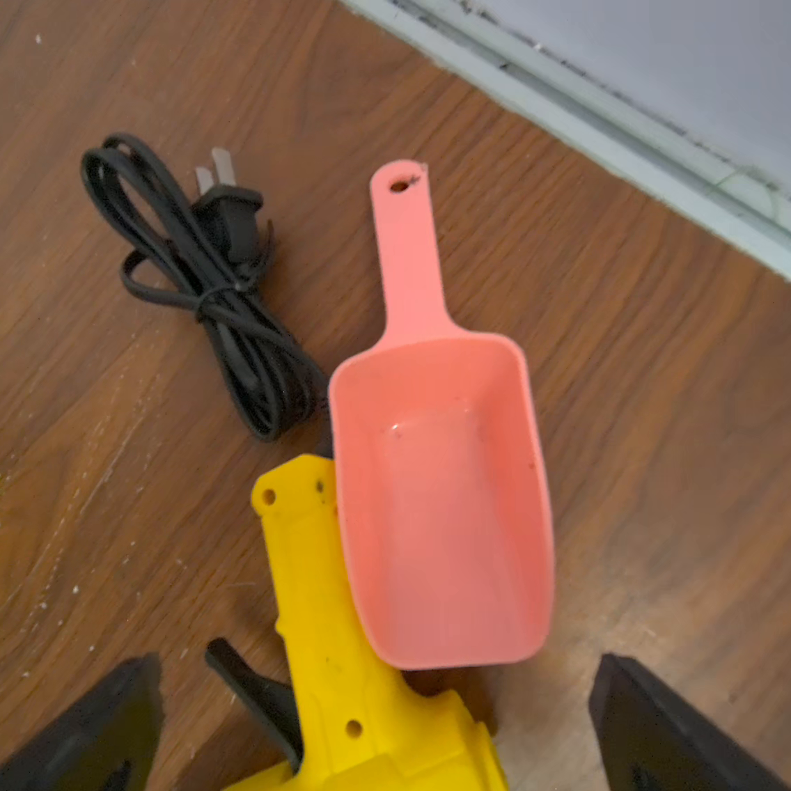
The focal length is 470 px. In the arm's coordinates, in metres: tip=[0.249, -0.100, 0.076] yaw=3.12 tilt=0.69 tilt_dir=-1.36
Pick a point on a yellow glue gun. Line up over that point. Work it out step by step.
Yellow glue gun: pixel (319, 615)
Where the gripper would land: (401, 648)
Offset right in the picture ≈ -0.024 m
Offset up in the picture ≈ 0.006 m
Picture right, in the arm's axes = (cos(yaw), sin(yaw)) = (cos(3.12), sin(3.12)) = (-1.000, 0.022)
Picture up, in the arm's axes = (-sin(yaw), cos(yaw)) = (-0.022, -1.000)
Move = offset right × picture right + offset up × picture up = -0.024 × (-1.000, 0.022) + 0.006 × (-0.022, -1.000) = (0.024, -0.007) m
Target = tip + move = (0.249, -0.100) + (0.024, -0.007) = (0.273, -0.107) m
Length of the move = √(0.024² + (-0.007)²) = 0.025 m
Lined up already (within 0.02 m)? 0.025 ≥ 0.02, so no
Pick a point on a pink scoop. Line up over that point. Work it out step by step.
Pink scoop: pixel (442, 507)
Where the gripper would land: (401, 648)
Offset right in the picture ≈ 0.011 m
Offset up in the picture ≈ 0.035 m
Picture right, in the arm's axes = (cos(yaw), sin(yaw)) = (cos(3.12), sin(3.12)) = (-1.000, 0.022)
Picture up, in the arm's axes = (-sin(yaw), cos(yaw)) = (-0.022, -1.000)
Move = offset right × picture right + offset up × picture up = 0.011 × (-1.000, 0.022) + 0.035 × (-0.022, -1.000) = (-0.012, -0.035) m
Target = tip + move = (0.249, -0.100) + (-0.012, -0.035) = (0.237, -0.135) m
Length of the move = √((-0.012)² + (-0.035)²) = 0.037 m
Lined up already (within 0.02 m)? 0.037 ≥ 0.02, so no
